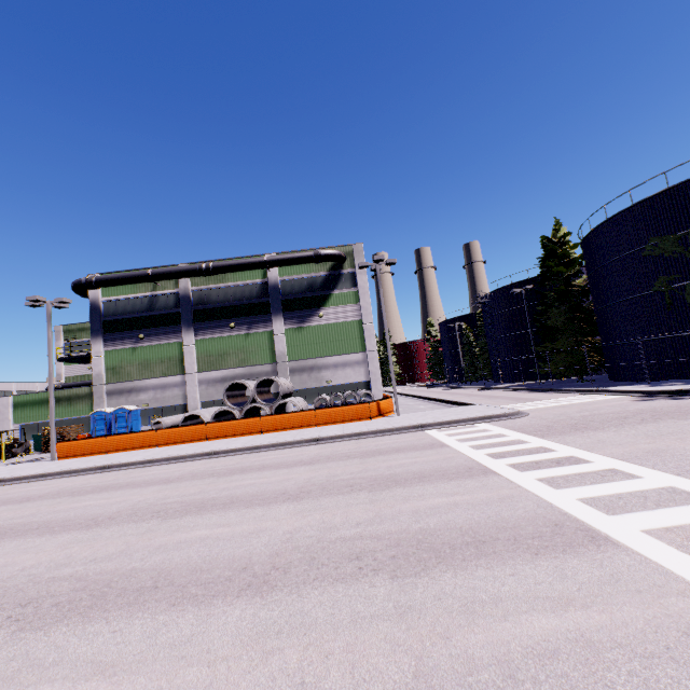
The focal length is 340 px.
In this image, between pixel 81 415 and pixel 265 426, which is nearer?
pixel 265 426

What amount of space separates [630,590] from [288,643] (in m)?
3.82

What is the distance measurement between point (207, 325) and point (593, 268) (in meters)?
33.2

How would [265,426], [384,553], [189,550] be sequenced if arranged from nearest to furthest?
[384,553]
[189,550]
[265,426]

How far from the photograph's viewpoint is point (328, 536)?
20.4ft

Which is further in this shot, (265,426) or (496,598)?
(265,426)

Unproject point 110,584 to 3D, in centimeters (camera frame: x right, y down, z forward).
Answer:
(-370, 379, 545)

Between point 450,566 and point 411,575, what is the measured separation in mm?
563

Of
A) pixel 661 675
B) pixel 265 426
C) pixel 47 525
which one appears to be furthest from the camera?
pixel 265 426

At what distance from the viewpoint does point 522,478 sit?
7.98m

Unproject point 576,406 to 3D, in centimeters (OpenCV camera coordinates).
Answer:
(1187, 318, 1770)

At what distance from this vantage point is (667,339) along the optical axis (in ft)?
74.0

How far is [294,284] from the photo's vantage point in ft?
104

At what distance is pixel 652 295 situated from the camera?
23172 mm

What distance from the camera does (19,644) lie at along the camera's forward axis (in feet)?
14.0

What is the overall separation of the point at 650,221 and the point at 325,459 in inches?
1042

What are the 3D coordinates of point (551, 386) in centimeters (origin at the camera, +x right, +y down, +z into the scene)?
(1857, 373, 3103)

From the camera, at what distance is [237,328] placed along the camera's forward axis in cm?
3091

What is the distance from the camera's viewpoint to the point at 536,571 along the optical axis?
4398 millimetres

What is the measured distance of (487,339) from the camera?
49.1m

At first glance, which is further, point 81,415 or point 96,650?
point 81,415

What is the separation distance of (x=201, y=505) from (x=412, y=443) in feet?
25.9

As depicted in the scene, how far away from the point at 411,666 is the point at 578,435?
36.1ft
